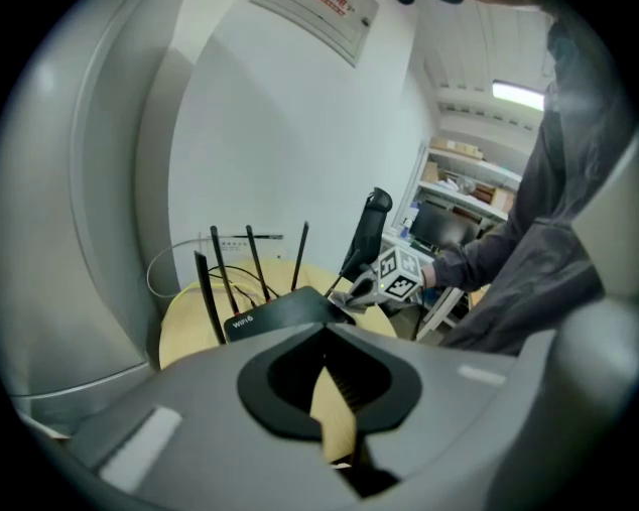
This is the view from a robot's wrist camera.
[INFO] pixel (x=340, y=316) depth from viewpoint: 0.353 m.
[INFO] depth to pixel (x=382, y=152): 0.773 m.
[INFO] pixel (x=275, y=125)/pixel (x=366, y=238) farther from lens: Pixel (x=366, y=238).
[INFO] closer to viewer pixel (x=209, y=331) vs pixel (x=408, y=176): Pixel (x=209, y=331).
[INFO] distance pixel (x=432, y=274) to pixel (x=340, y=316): 0.239 m.
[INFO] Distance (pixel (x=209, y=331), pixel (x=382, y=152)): 1.113 m.
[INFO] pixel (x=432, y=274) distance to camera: 0.296 m.
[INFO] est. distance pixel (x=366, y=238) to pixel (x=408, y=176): 1.019 m.
